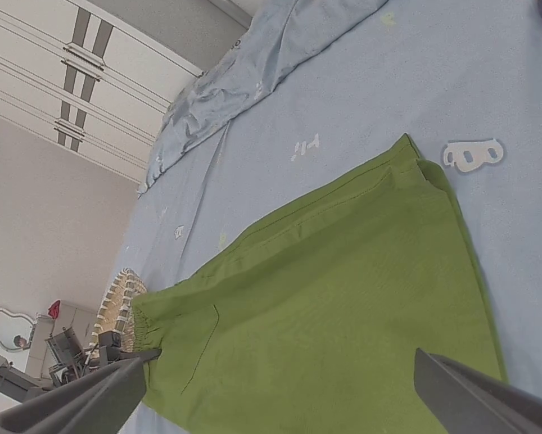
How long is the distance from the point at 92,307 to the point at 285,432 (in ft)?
11.877

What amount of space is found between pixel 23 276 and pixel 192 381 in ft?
11.597

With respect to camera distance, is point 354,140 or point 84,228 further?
point 84,228

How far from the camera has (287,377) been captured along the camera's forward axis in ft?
0.745

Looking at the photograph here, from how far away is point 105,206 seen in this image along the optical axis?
2.821 metres

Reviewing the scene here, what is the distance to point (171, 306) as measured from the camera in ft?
1.342

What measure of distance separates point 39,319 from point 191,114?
315.1cm

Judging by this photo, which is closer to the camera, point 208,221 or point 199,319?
point 199,319

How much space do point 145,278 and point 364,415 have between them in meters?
0.701

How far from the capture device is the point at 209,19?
53.03 inches

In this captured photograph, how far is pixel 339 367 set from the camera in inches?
7.93

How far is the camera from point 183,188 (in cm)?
79.4

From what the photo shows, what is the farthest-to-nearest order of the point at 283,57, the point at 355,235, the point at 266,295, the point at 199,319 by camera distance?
the point at 283,57
the point at 199,319
the point at 266,295
the point at 355,235

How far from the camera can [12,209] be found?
2.466 meters

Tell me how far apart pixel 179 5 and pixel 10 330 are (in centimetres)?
363.0

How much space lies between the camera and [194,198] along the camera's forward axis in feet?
2.200

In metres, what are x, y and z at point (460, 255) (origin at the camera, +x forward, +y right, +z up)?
(0.180, 0.131, -0.027)

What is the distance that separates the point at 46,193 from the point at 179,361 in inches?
122.57

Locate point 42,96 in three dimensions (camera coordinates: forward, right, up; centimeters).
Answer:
(153.6, -150.5, 79.6)

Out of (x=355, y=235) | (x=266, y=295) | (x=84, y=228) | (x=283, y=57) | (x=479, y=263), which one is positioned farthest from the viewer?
(x=84, y=228)

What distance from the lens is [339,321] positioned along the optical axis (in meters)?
0.222

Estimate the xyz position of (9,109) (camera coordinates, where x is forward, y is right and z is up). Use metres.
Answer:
(1.694, -2.005, 0.829)

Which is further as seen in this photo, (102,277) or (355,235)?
(102,277)
